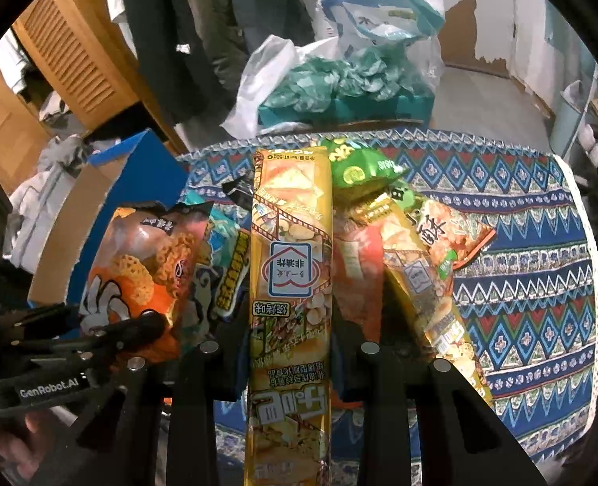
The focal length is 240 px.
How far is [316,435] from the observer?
3.25 inches

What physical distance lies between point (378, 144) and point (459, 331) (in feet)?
0.77

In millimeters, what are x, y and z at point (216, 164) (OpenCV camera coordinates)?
(-123, -118, 338)

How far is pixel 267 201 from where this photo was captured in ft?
0.36

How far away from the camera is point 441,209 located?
0.19m

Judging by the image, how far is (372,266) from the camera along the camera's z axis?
0.19 m

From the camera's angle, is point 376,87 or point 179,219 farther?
point 376,87

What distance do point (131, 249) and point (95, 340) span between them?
0.07 meters

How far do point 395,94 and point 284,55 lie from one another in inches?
9.36

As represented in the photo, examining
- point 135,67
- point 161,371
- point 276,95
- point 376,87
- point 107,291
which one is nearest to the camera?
point 161,371

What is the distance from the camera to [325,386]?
0.298 feet

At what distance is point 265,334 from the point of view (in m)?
0.09

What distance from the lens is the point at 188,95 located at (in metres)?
0.49

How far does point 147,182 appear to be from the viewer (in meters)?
0.28

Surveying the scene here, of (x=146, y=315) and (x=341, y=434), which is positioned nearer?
(x=146, y=315)

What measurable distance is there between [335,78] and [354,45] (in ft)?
0.45

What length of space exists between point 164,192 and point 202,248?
21.6cm

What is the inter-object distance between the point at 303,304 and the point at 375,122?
0.43 metres

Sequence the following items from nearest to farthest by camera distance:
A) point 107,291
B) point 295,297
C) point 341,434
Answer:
point 295,297 → point 107,291 → point 341,434

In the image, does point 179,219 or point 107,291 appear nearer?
point 107,291

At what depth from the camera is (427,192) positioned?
10.08 inches

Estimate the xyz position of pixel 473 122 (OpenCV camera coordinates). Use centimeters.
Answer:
(79.5, -53.8, 78.9)

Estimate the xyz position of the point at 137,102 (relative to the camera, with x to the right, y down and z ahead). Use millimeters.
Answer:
(-528, -466, 577)
